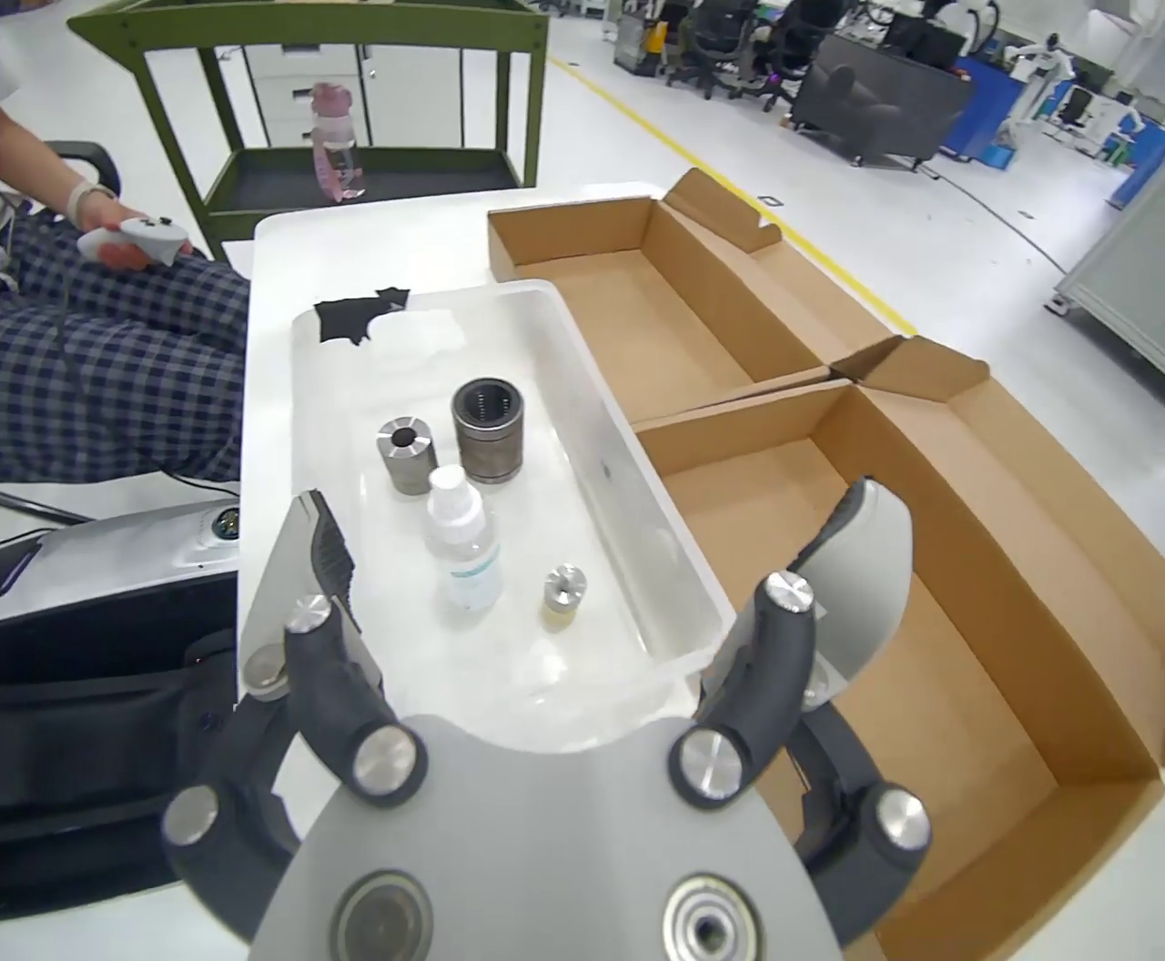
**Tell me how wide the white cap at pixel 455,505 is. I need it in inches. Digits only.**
1.1

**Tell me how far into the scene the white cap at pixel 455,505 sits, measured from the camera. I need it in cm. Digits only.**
21.6

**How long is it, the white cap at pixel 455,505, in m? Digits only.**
0.040

